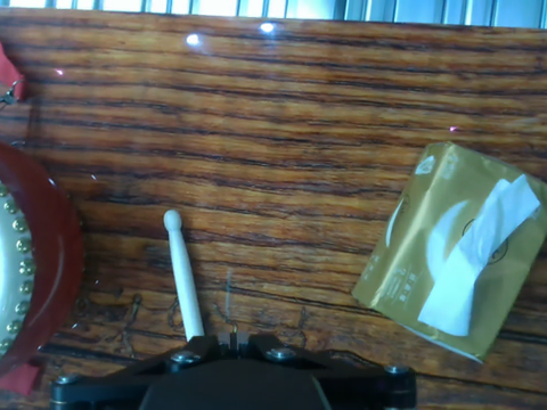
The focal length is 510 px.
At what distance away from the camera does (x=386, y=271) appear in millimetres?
375

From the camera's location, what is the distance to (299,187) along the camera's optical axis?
42.3cm

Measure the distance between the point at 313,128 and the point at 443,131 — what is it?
0.340 ft

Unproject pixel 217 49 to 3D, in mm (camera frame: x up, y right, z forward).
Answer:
(128, -46, 420)

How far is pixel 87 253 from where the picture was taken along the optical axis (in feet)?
1.387

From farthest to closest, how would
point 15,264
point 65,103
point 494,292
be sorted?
point 65,103 > point 494,292 > point 15,264

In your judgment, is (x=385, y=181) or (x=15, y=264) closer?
(x=15, y=264)

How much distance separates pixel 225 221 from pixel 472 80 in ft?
0.750

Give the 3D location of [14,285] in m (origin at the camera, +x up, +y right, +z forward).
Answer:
(-0.050, -0.161, 0.312)

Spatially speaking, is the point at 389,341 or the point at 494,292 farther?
the point at 389,341

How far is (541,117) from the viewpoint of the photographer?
42.3 cm

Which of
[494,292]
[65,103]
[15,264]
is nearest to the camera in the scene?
[15,264]

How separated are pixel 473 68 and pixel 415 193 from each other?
0.396ft

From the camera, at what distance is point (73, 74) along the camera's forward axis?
419 mm

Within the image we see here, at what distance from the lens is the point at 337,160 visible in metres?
0.422

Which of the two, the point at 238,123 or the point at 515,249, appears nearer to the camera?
the point at 515,249

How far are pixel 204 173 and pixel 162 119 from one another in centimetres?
5.7

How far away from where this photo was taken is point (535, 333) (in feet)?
1.399

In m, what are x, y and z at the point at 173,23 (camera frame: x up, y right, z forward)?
(0.150, -0.082, 0.420)

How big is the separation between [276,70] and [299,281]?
6.88 inches

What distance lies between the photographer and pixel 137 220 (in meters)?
0.423

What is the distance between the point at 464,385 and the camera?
0.427 m

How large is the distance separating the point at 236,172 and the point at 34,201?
15.7 cm
